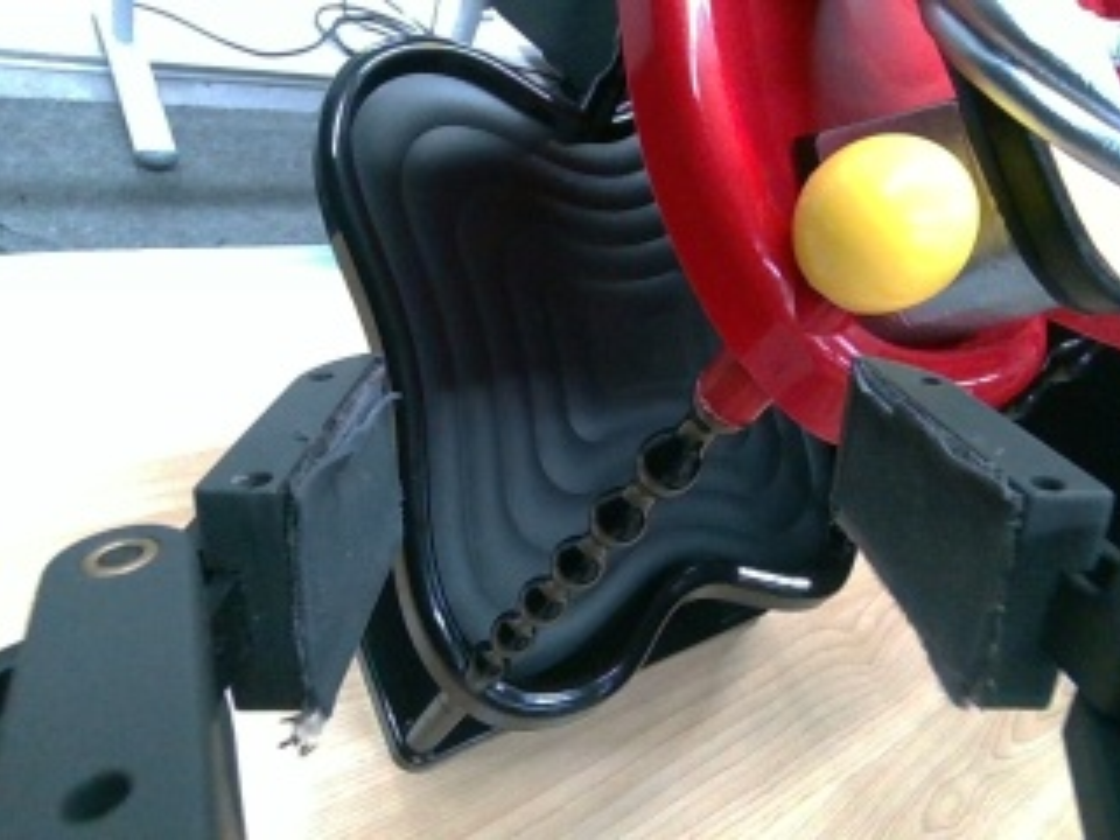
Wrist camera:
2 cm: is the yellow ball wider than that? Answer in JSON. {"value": true}
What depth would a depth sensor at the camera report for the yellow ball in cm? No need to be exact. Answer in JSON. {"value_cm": 13}
